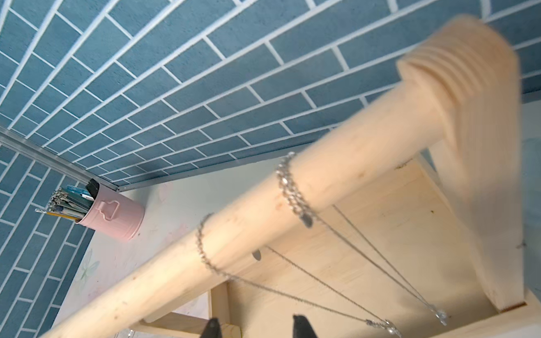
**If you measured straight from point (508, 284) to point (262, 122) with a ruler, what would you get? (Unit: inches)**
About 13.5 in, straight-line.

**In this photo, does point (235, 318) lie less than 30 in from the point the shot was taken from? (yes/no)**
yes

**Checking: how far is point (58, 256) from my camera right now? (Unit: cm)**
About 74.9 cm from the camera.

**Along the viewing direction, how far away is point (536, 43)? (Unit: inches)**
10.9 in.

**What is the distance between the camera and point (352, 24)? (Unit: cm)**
Approximately 28.9 cm.

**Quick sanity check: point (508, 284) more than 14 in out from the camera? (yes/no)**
no

